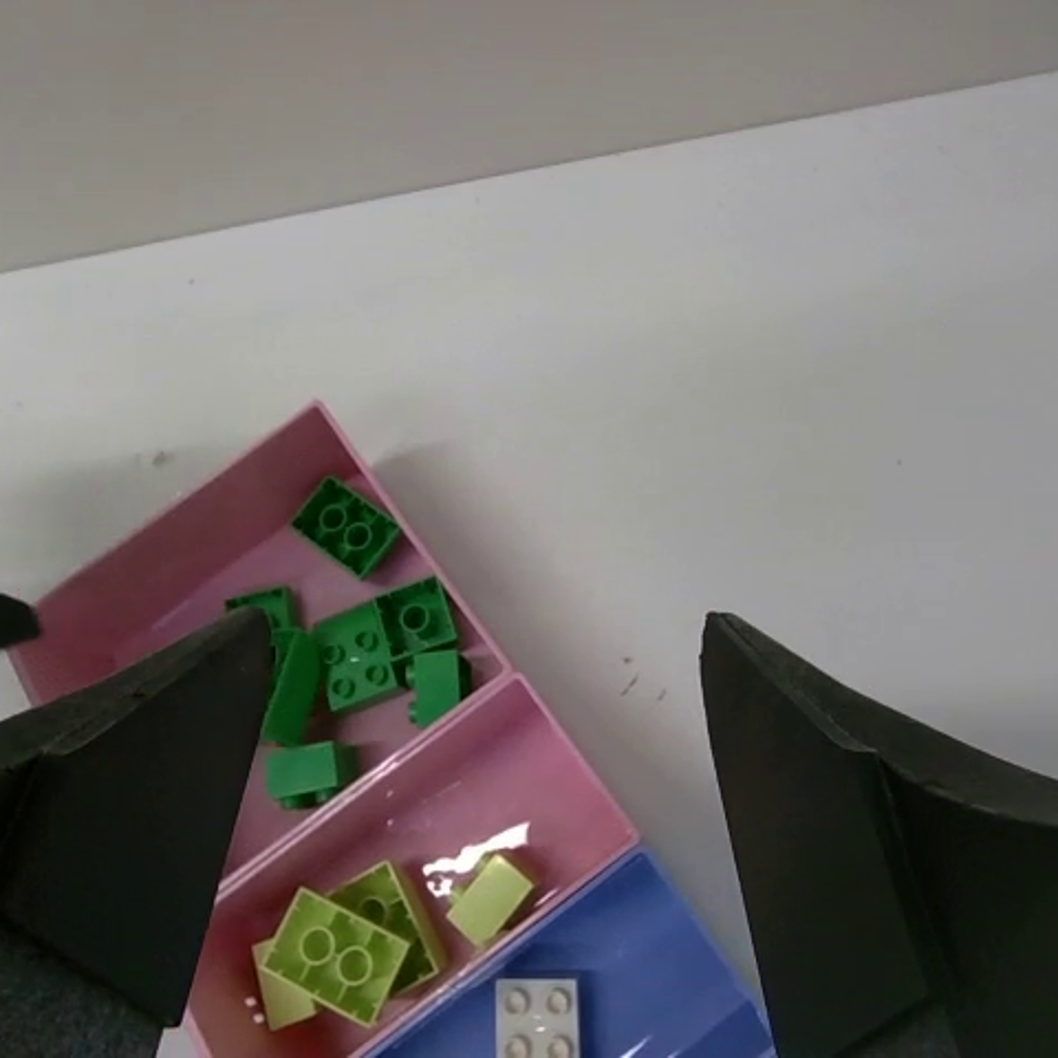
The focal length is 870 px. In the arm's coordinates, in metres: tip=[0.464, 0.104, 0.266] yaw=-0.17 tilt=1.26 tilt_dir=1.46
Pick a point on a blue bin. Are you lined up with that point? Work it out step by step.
Blue bin: pixel (660, 992)
Going straight down, the gripper lands at: (607, 776)
Offset right in the picture ≈ 0.018 m
Offset up in the picture ≈ -0.084 m
Picture right, in the arm's axes = (cos(yaw), sin(yaw)) = (cos(-0.17), sin(-0.17)) = (0.986, -0.169)
Picture up, in the arm's axes = (-sin(yaw), cos(yaw)) = (0.169, 0.986)
Move = offset right · picture right + offset up · picture up = 0.018 · (0.986, -0.169) + (-0.084) · (0.169, 0.986) = (0.004, -0.086) m
New position = tip + move = (0.464, 0.104) + (0.004, -0.086) = (0.468, 0.018) m
Distance to move = √(0.004² + (-0.086)²) = 0.086 m
Lined up (within 0.02 m)? 0.086 ≥ 0.02, so no
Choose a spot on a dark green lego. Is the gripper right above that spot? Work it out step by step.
Dark green lego: pixel (336, 519)
Going straight down, the gripper lands at: (607, 776)
Offset right in the picture ≈ -0.122 m
Offset up in the picture ≈ 0.115 m
Picture right, in the arm's axes = (cos(yaw), sin(yaw)) = (cos(-0.17), sin(-0.17)) = (0.986, -0.169)
Picture up, in the arm's axes = (-sin(yaw), cos(yaw)) = (0.169, 0.986)
Move = offset right · picture right + offset up · picture up = -0.122 · (0.986, -0.169) + 0.115 · (0.169, 0.986) = (-0.101, 0.134) m
New position = tip + move = (0.464, 0.104) + (-0.101, 0.134) = (0.363, 0.238) m
Distance to move = √((-0.101)² + 0.134²) = 0.168 m
Lined up (within 0.02 m)? 0.168 ≥ 0.02, so no
